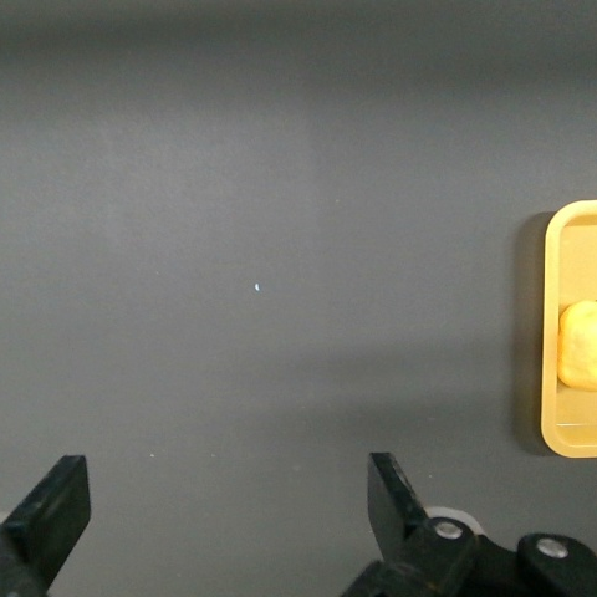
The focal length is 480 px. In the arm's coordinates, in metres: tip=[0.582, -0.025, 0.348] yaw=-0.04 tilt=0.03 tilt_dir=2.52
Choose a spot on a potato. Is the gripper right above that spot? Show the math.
Potato: pixel (593, 346)
Going straight down, the gripper lands at: (258, 337)
Offset right in the picture ≈ 0.327 m
Offset up in the picture ≈ -0.007 m
Picture right, in the arm's axes = (cos(yaw), sin(yaw)) = (cos(-0.04), sin(-0.04)) = (0.999, -0.040)
Picture up, in the arm's axes = (-sin(yaw), cos(yaw)) = (0.040, 0.999)
Move = offset right × picture right + offset up × picture up = 0.327 × (0.999, -0.040) + (-0.007) × (0.040, 0.999) = (0.326, -0.020) m
New position = tip + move = (0.582, -0.025) + (0.326, -0.020) = (0.908, -0.045) m
Length of the move = √(0.326² + (-0.020)²) = 0.327 m
Lined up (within 0.02 m)? 0.327 ≥ 0.02, so no
